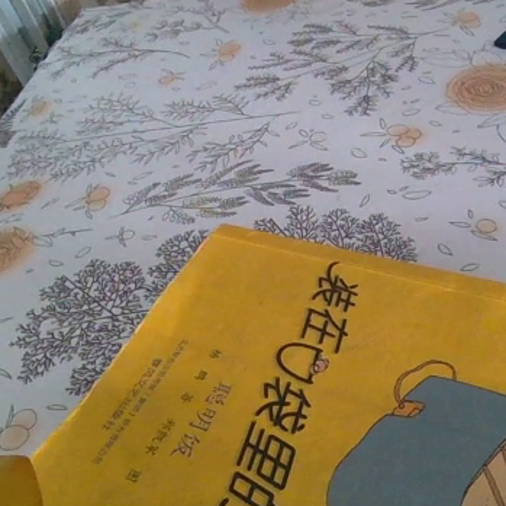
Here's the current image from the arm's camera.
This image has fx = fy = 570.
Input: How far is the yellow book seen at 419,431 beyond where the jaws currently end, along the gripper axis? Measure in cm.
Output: 4.8 centimeters ahead.
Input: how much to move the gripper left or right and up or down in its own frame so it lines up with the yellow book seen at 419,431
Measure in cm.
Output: Go 2.8 centimeters to the right and 3.2 centimeters down.
